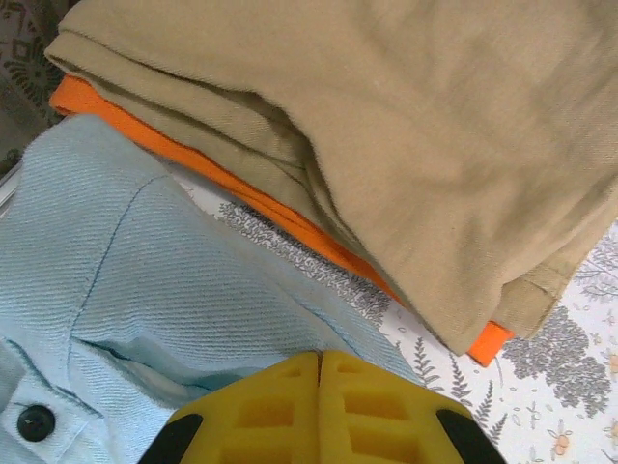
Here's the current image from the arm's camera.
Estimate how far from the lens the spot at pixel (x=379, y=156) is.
21.4 centimetres

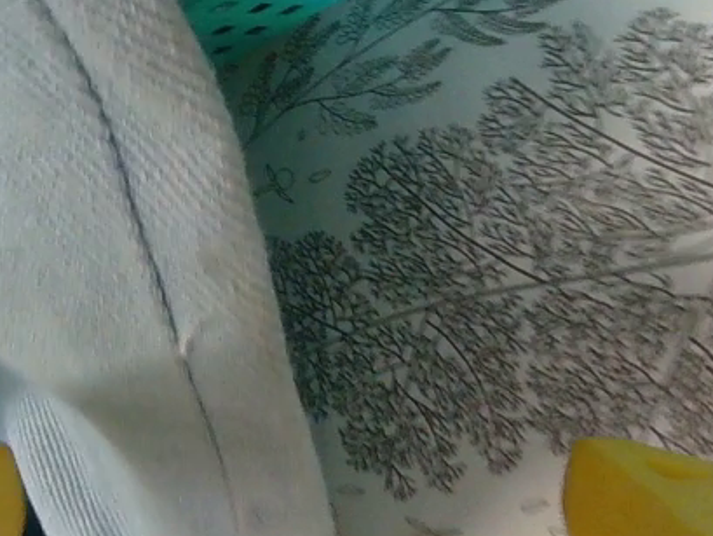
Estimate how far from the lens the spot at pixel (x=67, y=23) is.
6.4 centimetres

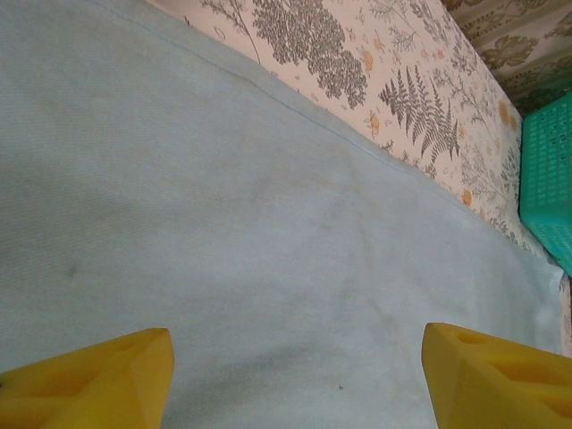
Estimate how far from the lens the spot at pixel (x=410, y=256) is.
32.1 centimetres

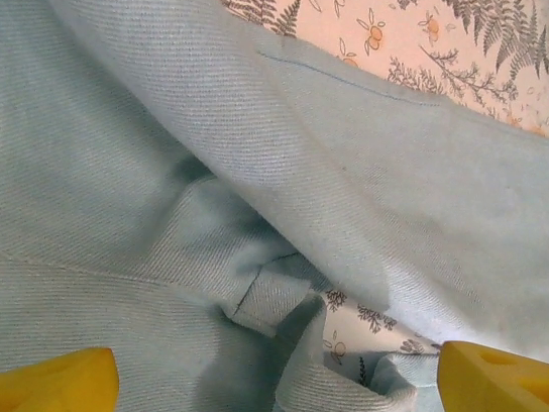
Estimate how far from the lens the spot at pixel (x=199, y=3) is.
12.8 centimetres

